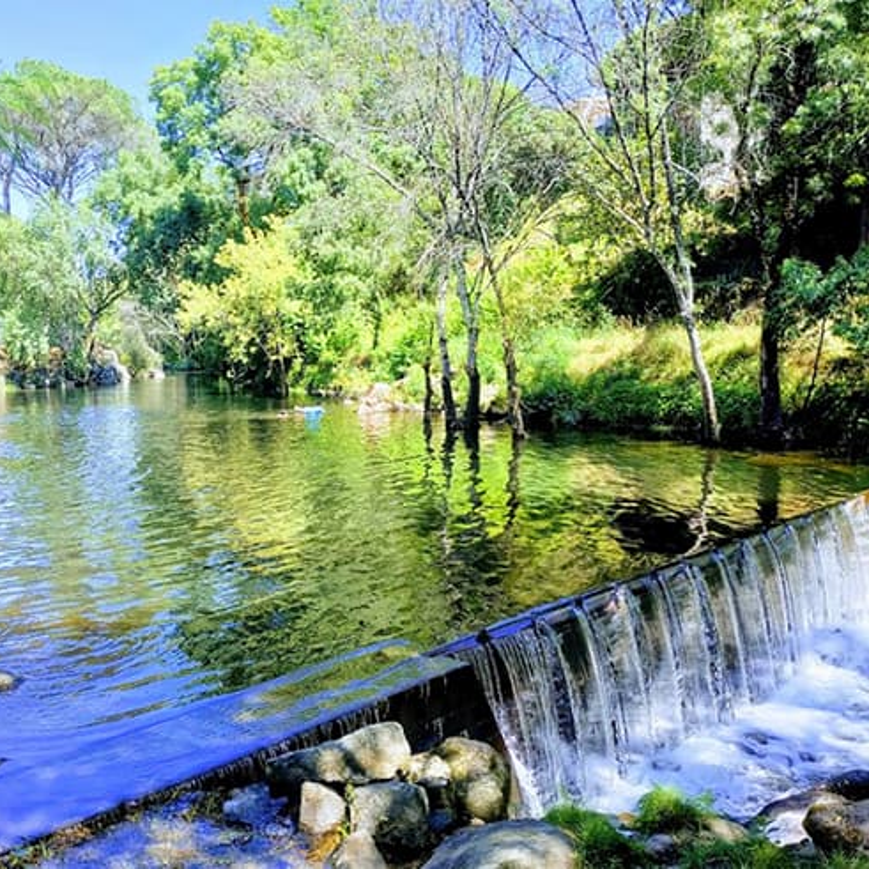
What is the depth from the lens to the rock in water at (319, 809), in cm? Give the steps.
Edges: (316, 782), (316, 837)
Real span across the line of sight ≈ 26.0 cm
Span in pixels = 837 - 782 = 55 px
Focal length ≈ 850 px
Distance = focal length · real span / span in pixels = 850 · 26.0 / 55 = 401.8 cm
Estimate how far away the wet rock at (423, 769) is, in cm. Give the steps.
Edges: (400, 769), (450, 769)
Real span across the line of sight ≈ 26.2 cm
Span in pixels = 450 - 400 = 50 px
Distance = focal length · real span / span in pixels = 850 · 26.2 / 50 = 445.4 cm
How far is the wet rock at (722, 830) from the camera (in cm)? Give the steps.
Edges: (702, 823), (749, 836)
Real span across the line of sight ≈ 23.7 cm
Span in pixels = √((749 - 702)² + (836 - 823)²) = 49 px
Distance = focal length · real span / span in pixels = 850 · 23.7 / 49 = 411.1 cm
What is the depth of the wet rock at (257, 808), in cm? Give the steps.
Edges: (222, 805), (284, 805)
Real span across the line of sight ≈ 30.0 cm
Span in pixels = 284 - 222 = 62 px
Distance = focal length · real span / span in pixels = 850 · 30.0 / 62 = 411.3 cm
